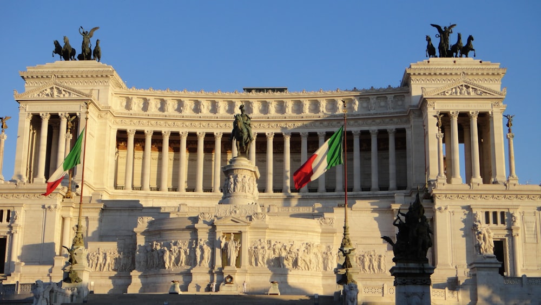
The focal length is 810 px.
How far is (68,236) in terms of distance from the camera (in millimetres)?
69688

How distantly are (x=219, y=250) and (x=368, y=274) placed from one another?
10509 millimetres

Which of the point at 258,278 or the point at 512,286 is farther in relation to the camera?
the point at 258,278

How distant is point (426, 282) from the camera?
3325 cm

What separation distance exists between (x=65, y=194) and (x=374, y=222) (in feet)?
88.2

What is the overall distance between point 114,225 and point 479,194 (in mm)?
31011

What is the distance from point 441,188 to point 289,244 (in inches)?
648

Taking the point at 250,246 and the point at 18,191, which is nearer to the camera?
the point at 250,246

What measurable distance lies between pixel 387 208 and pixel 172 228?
61.5 ft

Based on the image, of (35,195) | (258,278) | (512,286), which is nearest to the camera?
(512,286)

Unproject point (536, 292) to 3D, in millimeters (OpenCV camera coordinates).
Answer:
(15035, 7892, 45719)

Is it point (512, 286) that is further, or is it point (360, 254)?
point (360, 254)

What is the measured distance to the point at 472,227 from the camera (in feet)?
216

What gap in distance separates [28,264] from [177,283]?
21274mm

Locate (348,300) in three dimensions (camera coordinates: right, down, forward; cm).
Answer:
(386, 728, 3988)

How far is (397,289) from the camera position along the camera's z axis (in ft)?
110

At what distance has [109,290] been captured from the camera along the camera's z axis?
5847 cm

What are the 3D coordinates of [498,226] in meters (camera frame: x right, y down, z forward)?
(18.53, 5.98, 65.69)

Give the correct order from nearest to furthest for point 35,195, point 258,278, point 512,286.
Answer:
point 512,286, point 258,278, point 35,195

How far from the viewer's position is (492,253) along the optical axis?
51719 millimetres

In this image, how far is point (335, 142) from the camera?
5984 cm

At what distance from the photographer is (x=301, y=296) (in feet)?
153

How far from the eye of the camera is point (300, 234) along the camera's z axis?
58281 mm
